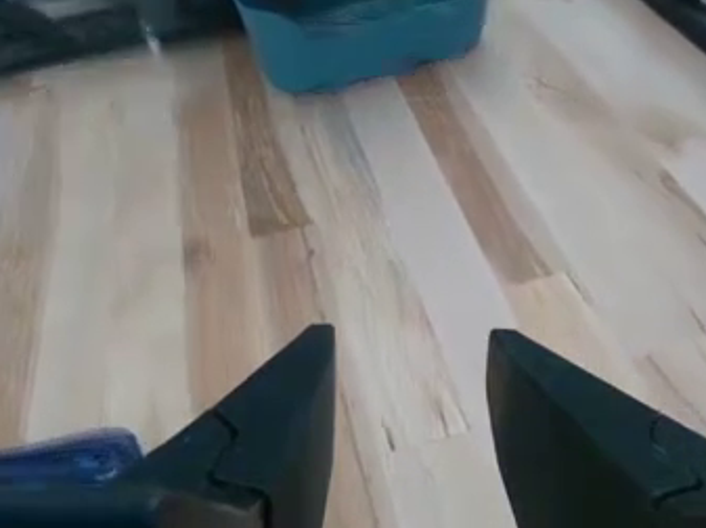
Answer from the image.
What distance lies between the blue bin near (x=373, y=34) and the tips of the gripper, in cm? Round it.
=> 43
